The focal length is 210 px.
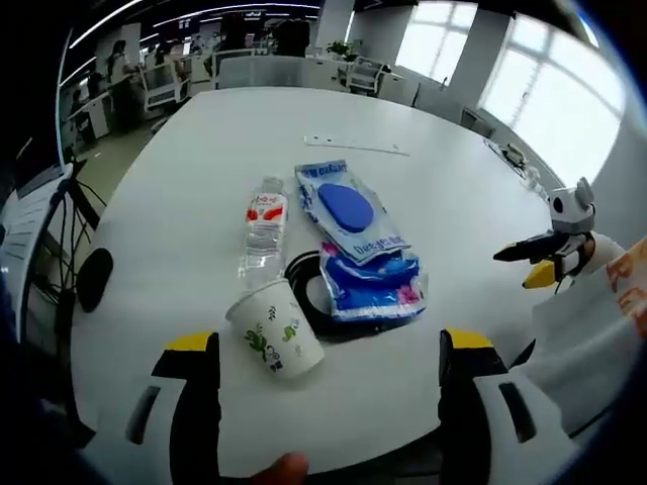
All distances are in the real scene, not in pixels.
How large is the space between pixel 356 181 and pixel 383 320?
25.5 cm

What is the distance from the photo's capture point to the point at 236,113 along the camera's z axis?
52.5cm

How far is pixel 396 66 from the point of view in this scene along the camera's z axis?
3.011 m

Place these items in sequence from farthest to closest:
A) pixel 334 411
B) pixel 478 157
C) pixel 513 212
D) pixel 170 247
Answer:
pixel 478 157
pixel 513 212
pixel 170 247
pixel 334 411

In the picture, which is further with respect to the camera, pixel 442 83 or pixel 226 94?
pixel 442 83

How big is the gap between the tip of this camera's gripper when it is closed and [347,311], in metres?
0.082

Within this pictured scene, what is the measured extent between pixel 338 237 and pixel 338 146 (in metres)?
0.299

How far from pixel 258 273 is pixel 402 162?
1.461 ft

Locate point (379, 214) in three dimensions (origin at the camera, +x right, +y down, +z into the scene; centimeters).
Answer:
(7.9, -4.2, 33.4)

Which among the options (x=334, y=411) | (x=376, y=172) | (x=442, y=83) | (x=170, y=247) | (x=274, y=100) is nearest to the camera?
(x=334, y=411)

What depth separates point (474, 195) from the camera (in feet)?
1.630

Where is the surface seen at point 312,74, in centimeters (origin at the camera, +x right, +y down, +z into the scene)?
(-24.1, -236.2, 235.3)

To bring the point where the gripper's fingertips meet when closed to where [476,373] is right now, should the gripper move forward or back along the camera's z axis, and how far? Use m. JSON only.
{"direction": "back", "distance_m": 0.070}

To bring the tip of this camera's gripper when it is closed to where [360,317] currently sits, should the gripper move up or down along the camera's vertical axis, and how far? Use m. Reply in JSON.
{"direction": "down", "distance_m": 0.027}

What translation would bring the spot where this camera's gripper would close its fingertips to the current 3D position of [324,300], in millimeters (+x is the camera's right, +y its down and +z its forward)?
(-4, 20, 122)

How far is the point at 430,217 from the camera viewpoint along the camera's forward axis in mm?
382

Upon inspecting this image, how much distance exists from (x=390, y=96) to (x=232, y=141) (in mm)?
3262

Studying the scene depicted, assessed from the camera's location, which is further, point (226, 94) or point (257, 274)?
point (226, 94)

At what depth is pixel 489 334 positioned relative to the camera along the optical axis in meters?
0.249

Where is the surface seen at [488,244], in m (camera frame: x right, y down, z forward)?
(0.356, 0.007, 0.382)

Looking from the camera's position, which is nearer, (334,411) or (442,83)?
(334,411)

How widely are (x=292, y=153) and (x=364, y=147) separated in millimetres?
191

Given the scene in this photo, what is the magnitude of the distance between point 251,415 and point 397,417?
6.22 inches

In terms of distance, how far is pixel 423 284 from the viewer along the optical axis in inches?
9.95

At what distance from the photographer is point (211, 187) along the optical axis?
32.2cm

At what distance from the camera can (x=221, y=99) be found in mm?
605

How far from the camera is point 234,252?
26.0 centimetres
